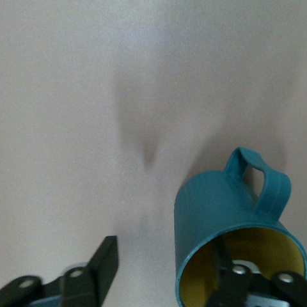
Prompt: What's the planar correction from the current tool axis to the cup at pixel x=224, y=205 in centimeters? A rough figure will do.
Response: right 4 cm and up 3 cm

